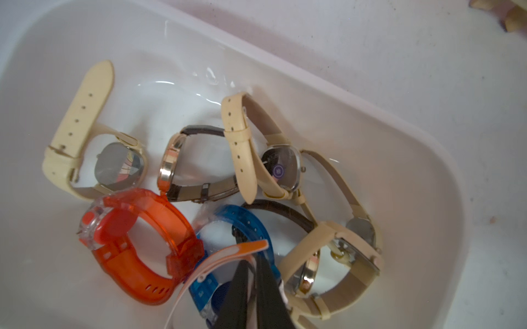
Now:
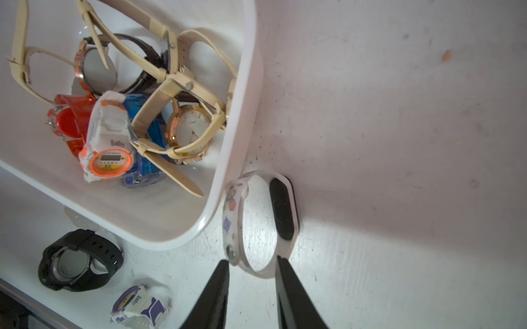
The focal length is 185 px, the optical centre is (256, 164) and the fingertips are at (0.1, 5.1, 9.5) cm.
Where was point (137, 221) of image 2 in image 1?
out of view
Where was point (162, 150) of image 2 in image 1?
[314, 314]
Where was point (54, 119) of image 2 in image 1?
[96, 225]
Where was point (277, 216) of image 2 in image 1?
out of view
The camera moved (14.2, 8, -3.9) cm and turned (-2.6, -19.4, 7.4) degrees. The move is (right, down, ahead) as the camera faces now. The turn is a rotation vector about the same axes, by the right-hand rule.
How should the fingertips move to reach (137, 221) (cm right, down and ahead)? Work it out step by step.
Same point in image 1: out of view, so can't triangulate
Depth ≈ 12.5 cm
Right of the camera ≈ -8.1 cm
Down from the camera ≈ 3.6 cm
From the fingertips = (right, down, depth) - fingertips = (-8.1, 3.6, 12.5) - (0.1, 5.1, 9.5) = (-8.2, -1.5, 3.0) cm
Would the fingertips close on that exact spot? no
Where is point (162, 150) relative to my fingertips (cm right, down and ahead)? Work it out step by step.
Same point in image 1: (314, 314)
Lens distortion: small
With the camera's turn undone = (314, 314) rotated by (2.6, 19.4, -7.4) degrees = (414, 315)
Shift in x = 414 - 162 = 252 px
Pixels from centre = 414 - 256 = 158 px
Depth = (focal length × move right - pixels from centre × move ahead) / shift = (185 × 14.2 - 158 × (-3.9)) / 252 = (2627 - (-616.2)) / 252 = 3243.2 / 252 = 12.9 cm
Right of the camera = (x - centre x) × depth / focal length = (162 - 256) × 12.9 / 185 = -6.6 cm
Down from the camera = (y - centre y) × depth / focal length = (150 - 164) × 12.9 / 185 = -1.0 cm
From the fingertips = (right, down, depth) - fingertips = (-6.6, -1.0, 12.9) - (0.1, 5.1, 9.5) = (-6.7, -6.1, 3.4) cm
Would the fingertips close on that exact spot? no
